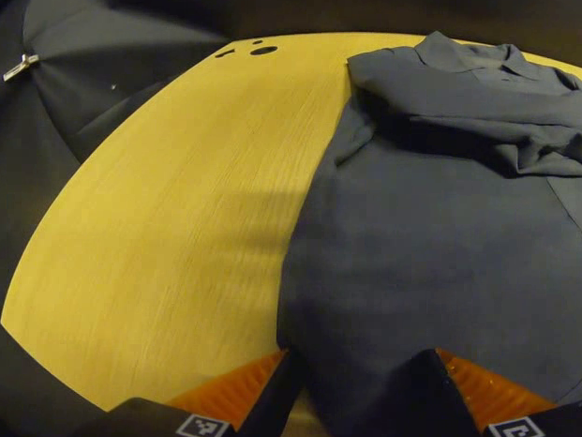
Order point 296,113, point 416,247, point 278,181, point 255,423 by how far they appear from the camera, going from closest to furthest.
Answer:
point 255,423, point 416,247, point 278,181, point 296,113

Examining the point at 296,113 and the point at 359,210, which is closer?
the point at 359,210

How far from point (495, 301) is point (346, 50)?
48.5 centimetres

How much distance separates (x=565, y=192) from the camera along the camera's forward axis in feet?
0.523

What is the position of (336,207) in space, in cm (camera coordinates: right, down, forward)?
(3.0, -0.8, 19.6)

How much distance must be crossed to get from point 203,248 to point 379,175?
13.7 cm

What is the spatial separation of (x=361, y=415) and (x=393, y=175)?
17.7 centimetres

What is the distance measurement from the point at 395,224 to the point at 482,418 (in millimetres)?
137

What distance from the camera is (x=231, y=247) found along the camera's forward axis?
0.194m

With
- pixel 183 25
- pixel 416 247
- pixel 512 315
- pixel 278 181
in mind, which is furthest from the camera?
pixel 183 25

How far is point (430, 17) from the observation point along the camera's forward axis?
41.9 cm

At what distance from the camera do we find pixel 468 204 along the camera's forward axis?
175mm

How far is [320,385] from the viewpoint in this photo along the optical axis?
12.6 cm

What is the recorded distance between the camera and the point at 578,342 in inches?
3.69

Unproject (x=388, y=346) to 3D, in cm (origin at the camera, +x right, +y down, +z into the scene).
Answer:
(4.5, 7.2, 13.0)

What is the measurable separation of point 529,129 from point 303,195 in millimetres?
185

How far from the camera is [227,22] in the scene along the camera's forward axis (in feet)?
1.772

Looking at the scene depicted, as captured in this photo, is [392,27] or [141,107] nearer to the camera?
[141,107]

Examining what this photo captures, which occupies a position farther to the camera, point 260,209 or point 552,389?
point 260,209

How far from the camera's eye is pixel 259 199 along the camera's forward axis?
8.63 inches

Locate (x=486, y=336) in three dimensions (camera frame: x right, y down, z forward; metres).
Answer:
(0.096, 0.070, 0.118)

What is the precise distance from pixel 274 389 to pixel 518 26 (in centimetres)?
71.5

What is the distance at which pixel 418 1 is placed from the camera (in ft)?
1.283
